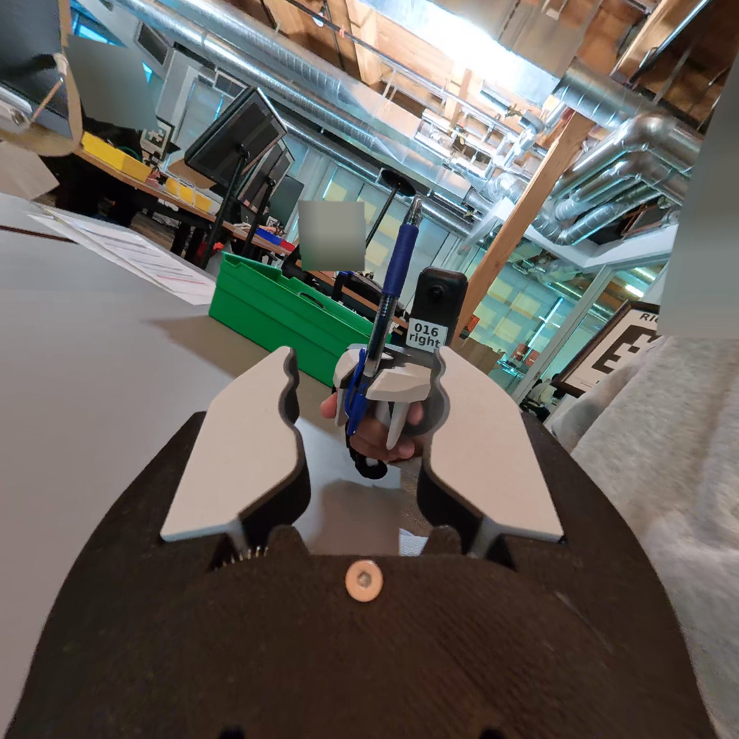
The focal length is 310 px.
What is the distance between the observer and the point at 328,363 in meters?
0.480

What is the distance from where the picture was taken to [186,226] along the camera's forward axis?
2802 millimetres

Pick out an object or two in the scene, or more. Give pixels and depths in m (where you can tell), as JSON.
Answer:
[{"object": "paper sheet", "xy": [132, 252]}, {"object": "green bin", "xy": [272, 303], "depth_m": 0.468}, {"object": "pen", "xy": [396, 259], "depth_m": 0.161}]

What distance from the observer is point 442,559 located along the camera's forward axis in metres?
0.053

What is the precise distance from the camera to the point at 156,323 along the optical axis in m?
0.380

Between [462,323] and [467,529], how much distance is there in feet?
9.749

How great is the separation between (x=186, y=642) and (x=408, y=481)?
0.332 metres

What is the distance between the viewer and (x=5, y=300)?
0.891 ft

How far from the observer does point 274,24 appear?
14.983 feet

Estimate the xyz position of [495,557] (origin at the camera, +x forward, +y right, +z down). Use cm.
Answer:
(6.3, 2.6, 3.8)

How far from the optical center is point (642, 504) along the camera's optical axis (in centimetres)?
24.9

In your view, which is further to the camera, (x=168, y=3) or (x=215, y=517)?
(x=168, y=3)

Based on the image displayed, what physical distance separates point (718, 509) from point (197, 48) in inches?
301.88

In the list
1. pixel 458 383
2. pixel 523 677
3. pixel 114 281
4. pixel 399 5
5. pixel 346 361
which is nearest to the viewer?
pixel 523 677

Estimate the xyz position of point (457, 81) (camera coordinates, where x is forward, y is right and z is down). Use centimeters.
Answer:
(327.7, 92.5, -304.9)

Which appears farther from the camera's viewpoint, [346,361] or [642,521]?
[642,521]

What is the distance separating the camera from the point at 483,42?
80.35 inches

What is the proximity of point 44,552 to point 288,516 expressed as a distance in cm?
14.6
